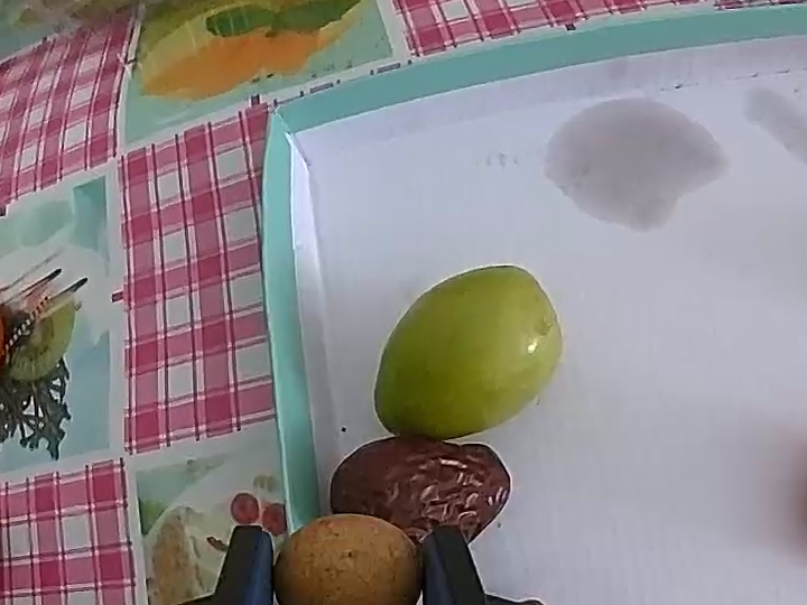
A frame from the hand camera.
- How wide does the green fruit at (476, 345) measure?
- 5.0 centimeters.
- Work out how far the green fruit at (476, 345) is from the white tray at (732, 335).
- 8.2 centimeters.
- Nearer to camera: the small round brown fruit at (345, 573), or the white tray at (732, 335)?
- The small round brown fruit.
